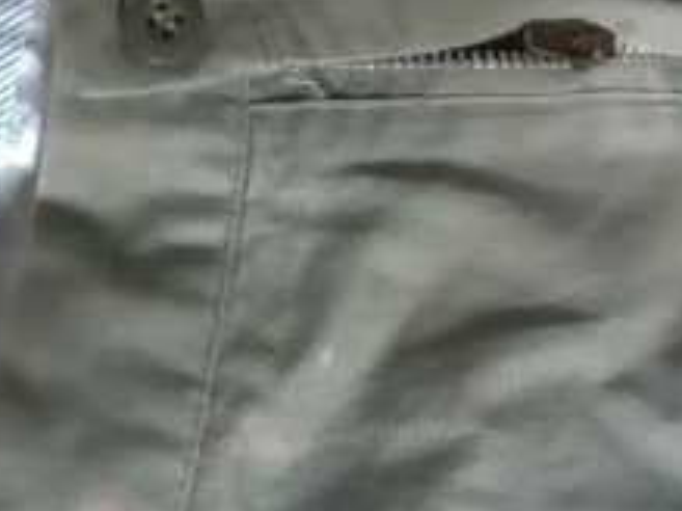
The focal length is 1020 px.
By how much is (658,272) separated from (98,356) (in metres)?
0.123

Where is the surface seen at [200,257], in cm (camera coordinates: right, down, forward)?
(-2.7, 0.0, 19.3)

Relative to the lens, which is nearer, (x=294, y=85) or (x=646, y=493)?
(x=294, y=85)

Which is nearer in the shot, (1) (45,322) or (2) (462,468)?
(1) (45,322)

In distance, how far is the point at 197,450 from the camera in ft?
0.649

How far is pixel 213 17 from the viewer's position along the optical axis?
18.4cm

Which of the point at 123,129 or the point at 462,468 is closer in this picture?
the point at 123,129

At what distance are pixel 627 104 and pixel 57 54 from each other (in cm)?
11.8

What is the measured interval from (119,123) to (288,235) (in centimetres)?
3.9

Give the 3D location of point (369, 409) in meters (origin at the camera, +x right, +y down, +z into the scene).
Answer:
(0.005, 0.032, 0.210)

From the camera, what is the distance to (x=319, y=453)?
208 millimetres

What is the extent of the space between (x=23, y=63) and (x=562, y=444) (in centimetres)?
13.7

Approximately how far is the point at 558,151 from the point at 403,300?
0.046 metres

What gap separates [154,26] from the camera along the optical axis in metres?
0.180

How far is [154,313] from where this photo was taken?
191 mm

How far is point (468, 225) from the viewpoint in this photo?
0.694 feet

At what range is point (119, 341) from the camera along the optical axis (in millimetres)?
190

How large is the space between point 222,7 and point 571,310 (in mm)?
99

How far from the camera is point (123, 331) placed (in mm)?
190

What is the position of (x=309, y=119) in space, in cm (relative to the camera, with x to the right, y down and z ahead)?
(-0.6, -2.6, 19.6)

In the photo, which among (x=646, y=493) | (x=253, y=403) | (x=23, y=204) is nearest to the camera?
(x=23, y=204)

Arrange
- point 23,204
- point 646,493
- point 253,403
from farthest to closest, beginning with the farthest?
point 646,493 > point 253,403 > point 23,204

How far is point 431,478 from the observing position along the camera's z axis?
0.215 meters
